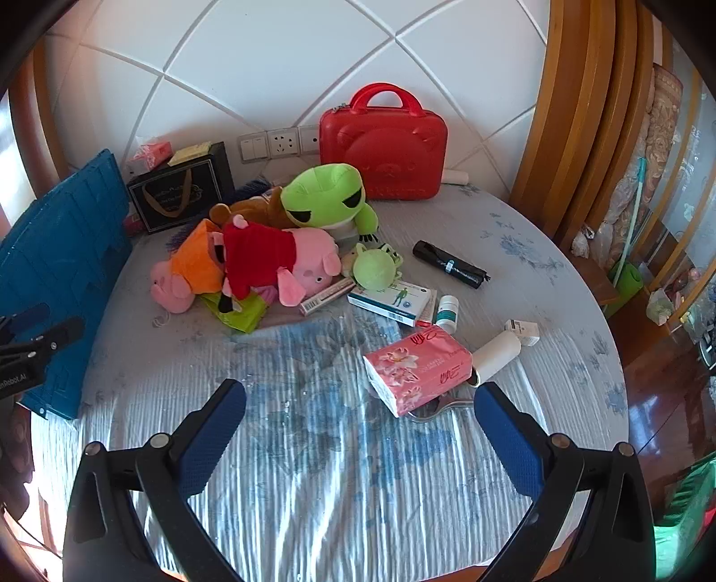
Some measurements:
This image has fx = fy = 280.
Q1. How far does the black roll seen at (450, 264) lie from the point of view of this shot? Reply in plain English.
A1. Around 0.496 meters.

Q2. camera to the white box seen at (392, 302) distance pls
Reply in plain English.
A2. Roughly 0.436 meters.

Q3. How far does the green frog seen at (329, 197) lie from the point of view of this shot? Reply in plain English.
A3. The camera is 0.388 meters from the green frog seen at (329, 197).

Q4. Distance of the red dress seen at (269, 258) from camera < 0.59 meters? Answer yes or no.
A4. Yes.

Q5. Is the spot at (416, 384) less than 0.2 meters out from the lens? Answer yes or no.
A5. No.

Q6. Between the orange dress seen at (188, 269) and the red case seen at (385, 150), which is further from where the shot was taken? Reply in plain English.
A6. My answer is the red case.

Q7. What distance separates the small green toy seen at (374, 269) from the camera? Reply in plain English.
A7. I'd estimate 0.420 meters.

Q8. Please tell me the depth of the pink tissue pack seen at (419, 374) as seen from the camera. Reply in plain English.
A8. I'd estimate 0.310 meters.

